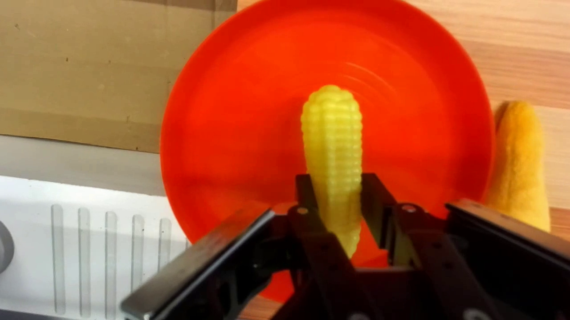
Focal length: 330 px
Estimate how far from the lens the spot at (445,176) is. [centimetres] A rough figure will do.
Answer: 20
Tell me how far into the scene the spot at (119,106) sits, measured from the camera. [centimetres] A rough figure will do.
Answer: 30
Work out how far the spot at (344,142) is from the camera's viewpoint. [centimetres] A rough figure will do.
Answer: 16
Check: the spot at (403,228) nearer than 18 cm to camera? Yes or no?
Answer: yes
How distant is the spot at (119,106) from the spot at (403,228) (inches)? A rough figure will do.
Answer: 11
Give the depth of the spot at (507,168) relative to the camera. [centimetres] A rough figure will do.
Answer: 18
